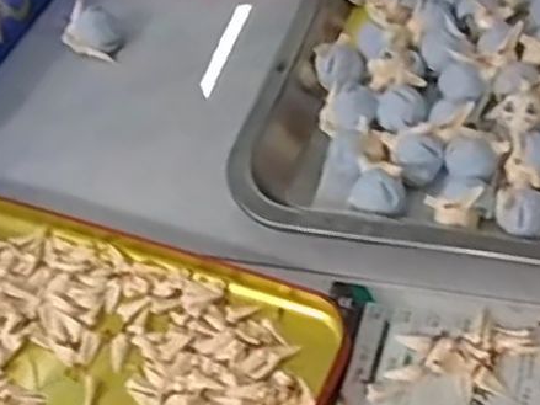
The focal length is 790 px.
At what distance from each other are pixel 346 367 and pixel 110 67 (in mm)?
235

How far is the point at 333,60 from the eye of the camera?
40.6 centimetres

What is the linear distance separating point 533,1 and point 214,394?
26.0 centimetres

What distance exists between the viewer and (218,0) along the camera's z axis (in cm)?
49.0

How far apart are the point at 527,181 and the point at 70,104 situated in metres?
0.25

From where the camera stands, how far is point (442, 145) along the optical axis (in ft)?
1.18

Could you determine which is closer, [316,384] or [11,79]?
[316,384]

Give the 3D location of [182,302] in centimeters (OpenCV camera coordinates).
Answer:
(-3.6, 4.4, 35.8)

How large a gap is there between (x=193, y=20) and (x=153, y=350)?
21.7 cm

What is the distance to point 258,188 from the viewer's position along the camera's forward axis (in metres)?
0.36

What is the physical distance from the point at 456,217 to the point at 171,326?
0.13 m

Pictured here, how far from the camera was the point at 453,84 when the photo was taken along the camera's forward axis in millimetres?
383

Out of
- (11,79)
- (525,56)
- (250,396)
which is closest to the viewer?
(250,396)

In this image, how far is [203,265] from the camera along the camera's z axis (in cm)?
36.7

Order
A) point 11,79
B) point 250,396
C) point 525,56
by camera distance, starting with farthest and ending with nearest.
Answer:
point 11,79, point 525,56, point 250,396

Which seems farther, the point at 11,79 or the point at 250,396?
the point at 11,79

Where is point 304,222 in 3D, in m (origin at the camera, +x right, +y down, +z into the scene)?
(0.017, 0.009, 0.351)

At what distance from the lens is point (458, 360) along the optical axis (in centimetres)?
30.9

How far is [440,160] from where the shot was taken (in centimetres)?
35.7

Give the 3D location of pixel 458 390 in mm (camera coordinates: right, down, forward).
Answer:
(75, 75, 304)

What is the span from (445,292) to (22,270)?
0.636 ft

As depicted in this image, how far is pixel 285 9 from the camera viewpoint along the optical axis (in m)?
0.47

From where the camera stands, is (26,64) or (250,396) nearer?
(250,396)
